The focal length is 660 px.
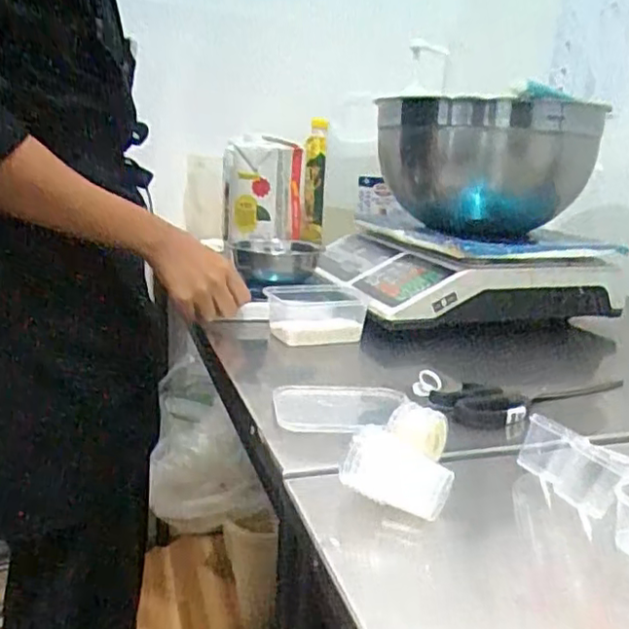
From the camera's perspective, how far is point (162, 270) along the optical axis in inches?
27.33

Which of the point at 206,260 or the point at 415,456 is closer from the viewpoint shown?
the point at 415,456

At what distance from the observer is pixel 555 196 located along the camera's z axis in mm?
860

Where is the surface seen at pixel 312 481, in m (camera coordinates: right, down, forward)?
(-0.001, 0.102, 0.404)

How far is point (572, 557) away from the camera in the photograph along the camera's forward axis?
36.9cm

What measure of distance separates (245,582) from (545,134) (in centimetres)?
94.9

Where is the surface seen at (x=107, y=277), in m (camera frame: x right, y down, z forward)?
(-0.216, -0.039, 0.688)

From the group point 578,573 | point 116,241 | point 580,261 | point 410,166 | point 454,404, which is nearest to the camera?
point 578,573

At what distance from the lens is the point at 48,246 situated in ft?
2.156

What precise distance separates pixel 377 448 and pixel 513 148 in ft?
1.824

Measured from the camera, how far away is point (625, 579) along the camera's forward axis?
0.351m

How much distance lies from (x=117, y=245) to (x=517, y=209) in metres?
0.520

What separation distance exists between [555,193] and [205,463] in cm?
75.9

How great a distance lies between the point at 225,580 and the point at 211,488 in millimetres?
463

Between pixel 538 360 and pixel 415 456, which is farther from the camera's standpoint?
pixel 538 360

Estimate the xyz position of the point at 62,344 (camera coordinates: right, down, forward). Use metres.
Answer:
(-0.277, 0.033, 0.727)

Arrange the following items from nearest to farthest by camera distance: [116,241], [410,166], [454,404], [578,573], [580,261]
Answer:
[578,573] → [454,404] → [116,241] → [580,261] → [410,166]

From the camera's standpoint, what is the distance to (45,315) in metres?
0.702

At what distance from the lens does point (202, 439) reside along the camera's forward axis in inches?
49.77

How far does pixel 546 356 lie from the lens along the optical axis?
0.844 meters

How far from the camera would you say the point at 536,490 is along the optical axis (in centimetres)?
40.4

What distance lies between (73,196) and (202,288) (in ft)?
0.515

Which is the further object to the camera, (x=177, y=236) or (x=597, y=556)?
(x=177, y=236)
